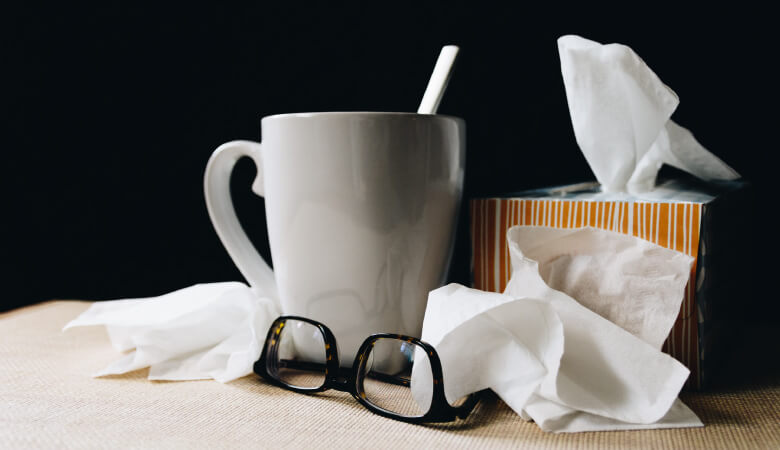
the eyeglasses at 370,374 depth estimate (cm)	40
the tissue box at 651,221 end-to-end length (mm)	125
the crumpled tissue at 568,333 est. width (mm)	101
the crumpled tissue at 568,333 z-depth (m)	0.38
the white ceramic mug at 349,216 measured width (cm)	11
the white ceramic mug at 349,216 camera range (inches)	16
